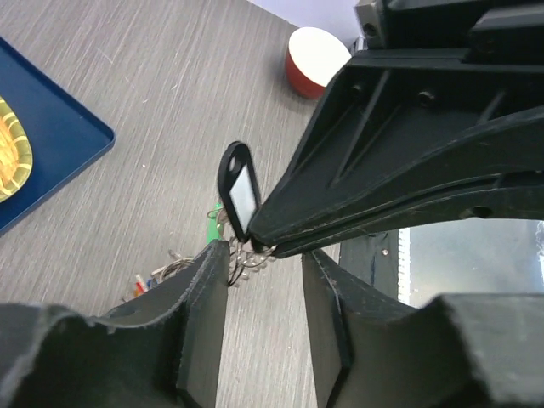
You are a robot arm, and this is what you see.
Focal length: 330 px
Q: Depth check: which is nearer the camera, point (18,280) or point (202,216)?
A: That would be point (18,280).
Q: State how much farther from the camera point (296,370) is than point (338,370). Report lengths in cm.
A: It's 33.2 cm deeper.
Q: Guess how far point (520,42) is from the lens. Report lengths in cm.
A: Somewhere near 8.9 cm.
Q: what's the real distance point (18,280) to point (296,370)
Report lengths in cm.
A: Looks like 31.7 cm.
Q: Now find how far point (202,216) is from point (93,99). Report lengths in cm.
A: About 20.1 cm apart.
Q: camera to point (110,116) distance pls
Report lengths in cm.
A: It's roughly 41.8 cm from the lens.
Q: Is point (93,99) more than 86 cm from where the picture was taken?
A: no
